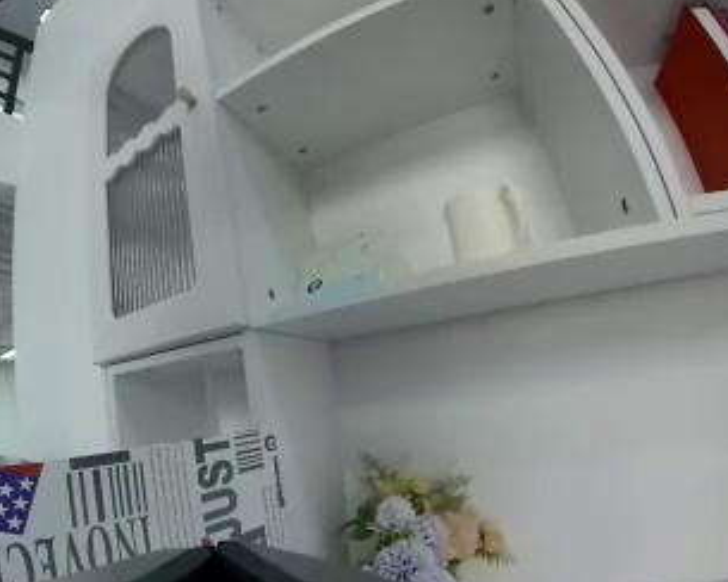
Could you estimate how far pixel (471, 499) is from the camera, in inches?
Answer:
21 in
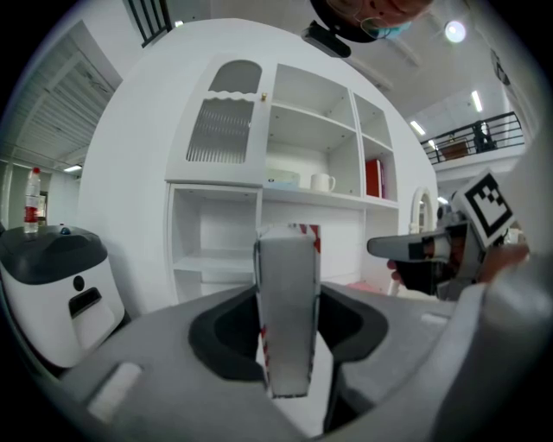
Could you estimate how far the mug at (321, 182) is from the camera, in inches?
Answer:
21 in
